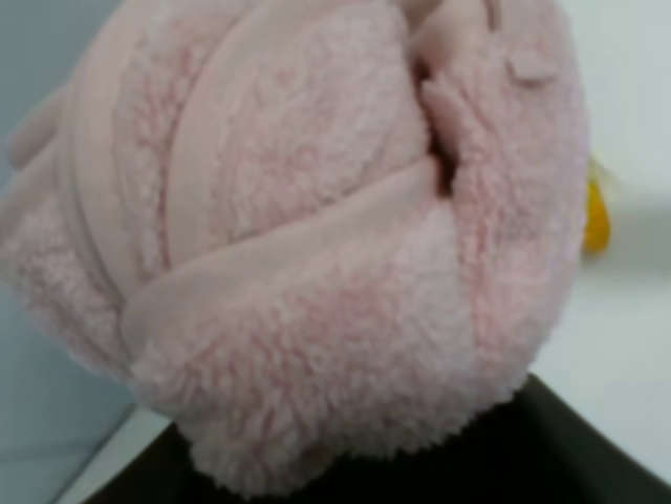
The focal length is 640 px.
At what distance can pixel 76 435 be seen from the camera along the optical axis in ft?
1.500

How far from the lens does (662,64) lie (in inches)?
17.59

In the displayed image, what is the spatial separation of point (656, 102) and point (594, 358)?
0.594 ft

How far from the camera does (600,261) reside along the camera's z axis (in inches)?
16.59

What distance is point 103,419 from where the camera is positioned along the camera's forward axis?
46.8cm

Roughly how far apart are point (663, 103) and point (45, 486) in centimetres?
51.1

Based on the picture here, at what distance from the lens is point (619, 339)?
16.03 inches

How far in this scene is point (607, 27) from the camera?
0.464 meters

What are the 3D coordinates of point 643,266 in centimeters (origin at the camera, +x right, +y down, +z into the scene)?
(19.8, 1.1, 41.2)

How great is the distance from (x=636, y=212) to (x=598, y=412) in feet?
0.435

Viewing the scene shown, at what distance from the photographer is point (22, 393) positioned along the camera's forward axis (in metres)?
0.398

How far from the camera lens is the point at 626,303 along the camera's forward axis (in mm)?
409

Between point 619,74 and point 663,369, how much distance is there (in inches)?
8.05

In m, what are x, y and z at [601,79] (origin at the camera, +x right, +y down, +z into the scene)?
(0.189, -0.119, 0.455)
